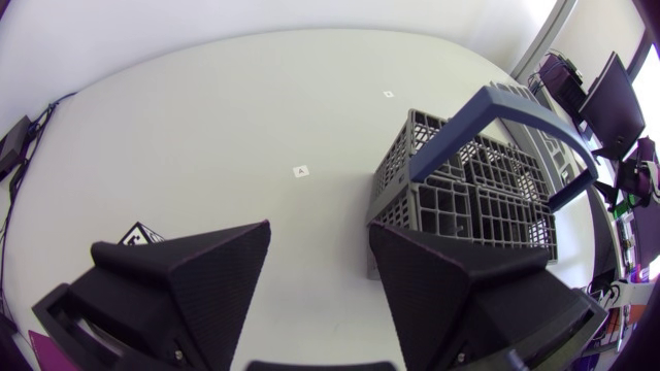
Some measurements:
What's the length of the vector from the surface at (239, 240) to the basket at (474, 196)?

~194 mm.

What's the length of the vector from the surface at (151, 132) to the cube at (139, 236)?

~198 mm.

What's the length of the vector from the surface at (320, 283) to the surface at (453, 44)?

~844 mm.

